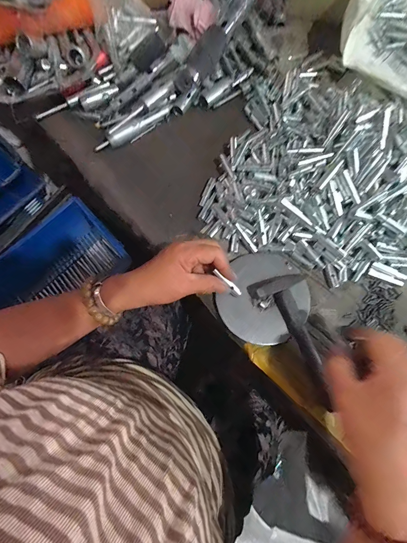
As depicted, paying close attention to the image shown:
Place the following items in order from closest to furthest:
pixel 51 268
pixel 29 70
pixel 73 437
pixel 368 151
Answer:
pixel 73 437 → pixel 368 151 → pixel 29 70 → pixel 51 268

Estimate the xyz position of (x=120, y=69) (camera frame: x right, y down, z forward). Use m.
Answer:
(-0.144, -0.351, 0.473)

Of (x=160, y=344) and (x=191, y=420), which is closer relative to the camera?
(x=191, y=420)

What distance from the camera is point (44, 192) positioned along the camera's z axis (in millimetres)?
985

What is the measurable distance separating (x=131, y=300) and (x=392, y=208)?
0.38 m

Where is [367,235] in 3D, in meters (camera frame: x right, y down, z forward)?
(0.237, -0.052, 0.393)

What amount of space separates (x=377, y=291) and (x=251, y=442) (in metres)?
0.33

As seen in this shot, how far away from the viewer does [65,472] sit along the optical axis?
0.704 feet

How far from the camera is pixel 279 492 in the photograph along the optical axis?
2.683ft

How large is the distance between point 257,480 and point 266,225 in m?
0.45

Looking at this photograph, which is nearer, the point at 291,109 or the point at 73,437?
the point at 73,437

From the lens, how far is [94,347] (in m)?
0.51

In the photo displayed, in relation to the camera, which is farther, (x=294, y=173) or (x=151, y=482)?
(x=294, y=173)

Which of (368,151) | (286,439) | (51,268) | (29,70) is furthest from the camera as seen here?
(286,439)

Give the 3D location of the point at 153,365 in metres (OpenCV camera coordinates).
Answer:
(-0.096, 0.182, 0.528)

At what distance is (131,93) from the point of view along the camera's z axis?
1.511 feet

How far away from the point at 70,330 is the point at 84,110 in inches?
14.44

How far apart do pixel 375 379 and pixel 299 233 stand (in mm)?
215

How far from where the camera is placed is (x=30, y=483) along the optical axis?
0.20 metres

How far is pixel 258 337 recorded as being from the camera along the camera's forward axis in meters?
0.37

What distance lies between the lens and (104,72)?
19.25 inches

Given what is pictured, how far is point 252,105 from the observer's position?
0.47 metres

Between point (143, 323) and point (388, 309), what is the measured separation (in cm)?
40.3
